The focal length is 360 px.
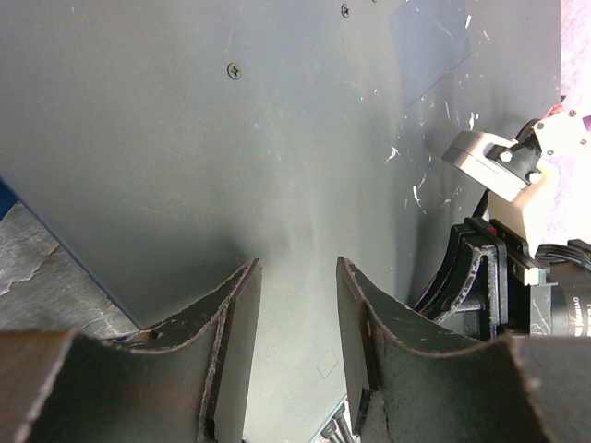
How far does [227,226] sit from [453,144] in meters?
0.154

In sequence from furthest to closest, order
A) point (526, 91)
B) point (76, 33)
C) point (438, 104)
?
point (526, 91) → point (438, 104) → point (76, 33)

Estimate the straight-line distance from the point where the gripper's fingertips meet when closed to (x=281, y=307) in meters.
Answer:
0.033

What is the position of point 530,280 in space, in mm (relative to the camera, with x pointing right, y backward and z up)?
(119, -185, -29)

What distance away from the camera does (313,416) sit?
201 mm

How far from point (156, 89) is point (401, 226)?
16.4 centimetres

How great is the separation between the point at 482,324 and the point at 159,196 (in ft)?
0.647

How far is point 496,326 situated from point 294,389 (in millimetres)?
123

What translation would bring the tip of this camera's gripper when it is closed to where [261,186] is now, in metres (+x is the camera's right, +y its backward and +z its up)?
(-0.015, -0.004, 0.034)

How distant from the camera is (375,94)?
0.193m

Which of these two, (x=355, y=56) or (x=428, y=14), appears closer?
(x=355, y=56)

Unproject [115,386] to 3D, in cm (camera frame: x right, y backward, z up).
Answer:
(-2.2, -4.3, -2.0)

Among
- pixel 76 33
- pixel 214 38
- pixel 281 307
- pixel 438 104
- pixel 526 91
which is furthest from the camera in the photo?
pixel 526 91

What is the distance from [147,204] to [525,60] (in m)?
0.345

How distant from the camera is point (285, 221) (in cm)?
16.5

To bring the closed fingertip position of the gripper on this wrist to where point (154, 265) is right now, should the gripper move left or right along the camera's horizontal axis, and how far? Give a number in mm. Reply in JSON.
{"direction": "left", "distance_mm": 50}

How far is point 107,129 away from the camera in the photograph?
0.362 ft

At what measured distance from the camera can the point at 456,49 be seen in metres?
0.239

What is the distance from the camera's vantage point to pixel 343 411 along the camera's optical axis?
0.741 feet

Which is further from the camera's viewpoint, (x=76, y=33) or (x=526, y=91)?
(x=526, y=91)

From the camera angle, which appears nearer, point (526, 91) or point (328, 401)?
point (328, 401)

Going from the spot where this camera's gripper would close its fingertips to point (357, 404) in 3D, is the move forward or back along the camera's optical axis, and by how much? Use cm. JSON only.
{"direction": "back", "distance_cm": 5.5}

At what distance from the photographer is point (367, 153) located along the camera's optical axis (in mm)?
197

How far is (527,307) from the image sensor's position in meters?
0.194

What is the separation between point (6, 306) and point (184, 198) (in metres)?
0.082

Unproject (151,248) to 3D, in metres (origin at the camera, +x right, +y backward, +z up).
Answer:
(-0.052, -0.126, -0.009)

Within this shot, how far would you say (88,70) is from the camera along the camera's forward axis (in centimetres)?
10.4
